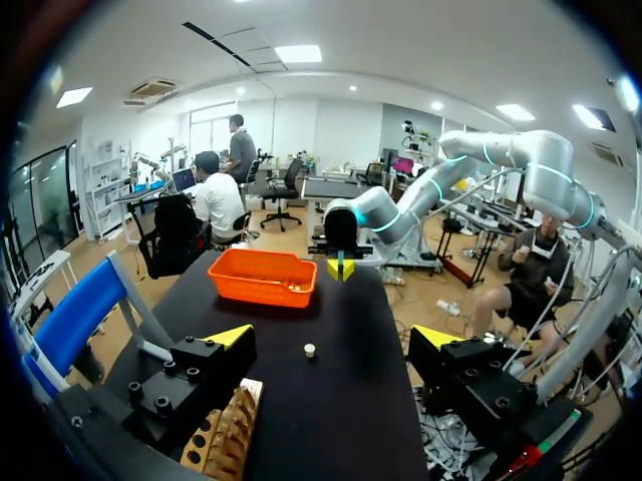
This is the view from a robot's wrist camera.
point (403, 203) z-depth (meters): 0.6
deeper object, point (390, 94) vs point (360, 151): point (360, 151)
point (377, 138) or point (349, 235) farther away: point (377, 138)
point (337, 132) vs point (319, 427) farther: point (337, 132)
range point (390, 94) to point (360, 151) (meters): 1.6
